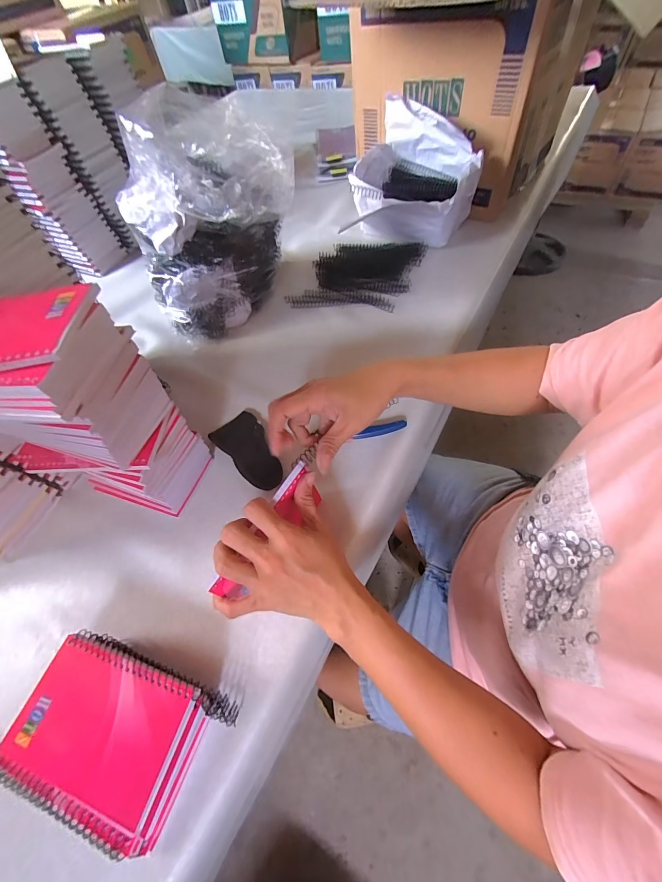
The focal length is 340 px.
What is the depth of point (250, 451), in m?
0.414
